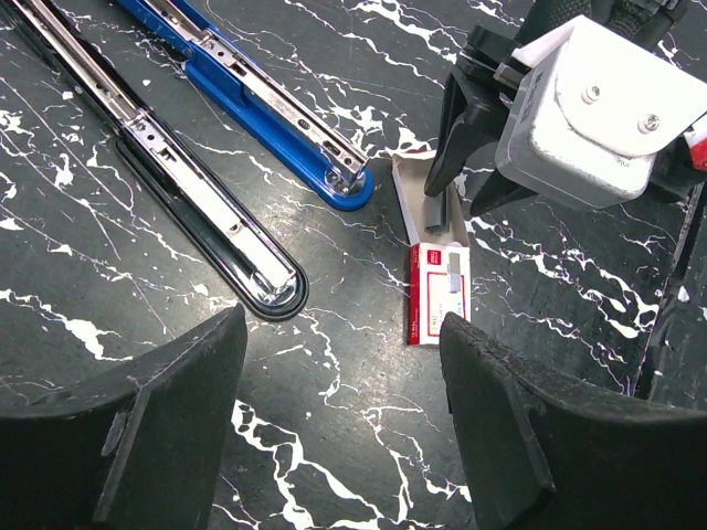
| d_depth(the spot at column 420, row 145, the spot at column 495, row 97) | 12.6cm |
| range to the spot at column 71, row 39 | 26.1cm |
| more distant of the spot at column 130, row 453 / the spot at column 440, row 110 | the spot at column 440, row 110 |
